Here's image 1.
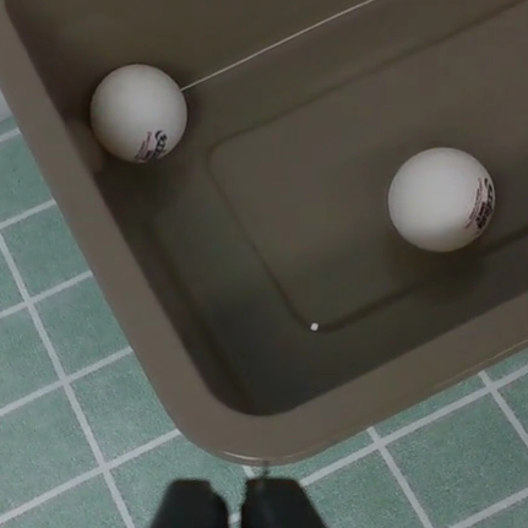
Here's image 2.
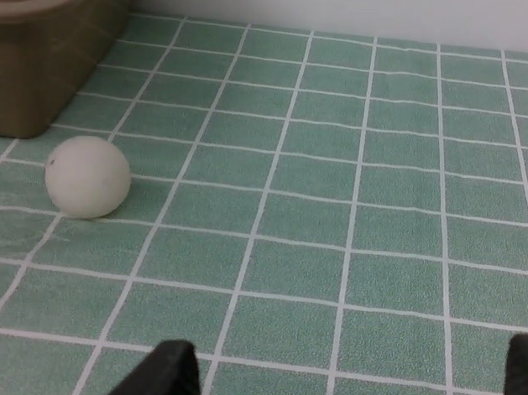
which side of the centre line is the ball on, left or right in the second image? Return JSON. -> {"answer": "left"}
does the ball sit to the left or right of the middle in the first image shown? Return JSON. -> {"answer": "right"}
